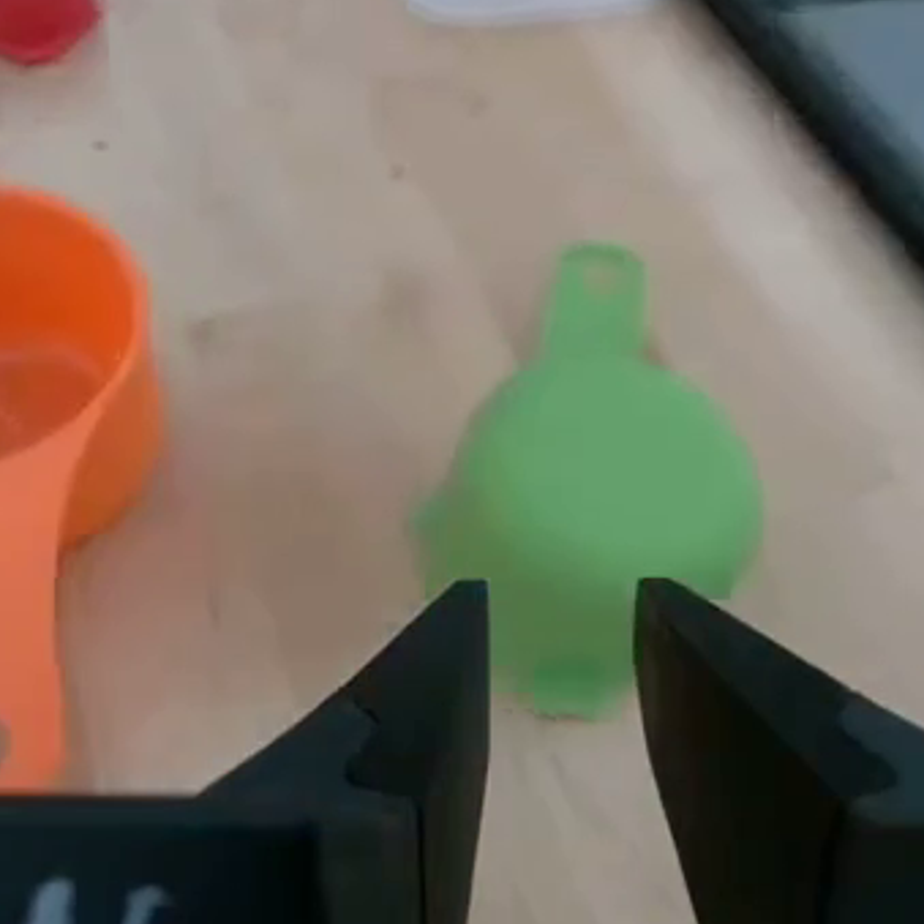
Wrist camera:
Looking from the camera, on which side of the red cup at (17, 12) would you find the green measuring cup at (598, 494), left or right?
Right
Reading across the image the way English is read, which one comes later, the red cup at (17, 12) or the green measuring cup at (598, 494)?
The green measuring cup
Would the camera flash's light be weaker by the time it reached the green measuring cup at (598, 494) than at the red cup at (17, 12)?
No
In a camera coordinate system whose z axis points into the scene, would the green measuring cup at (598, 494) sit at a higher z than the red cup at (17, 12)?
No
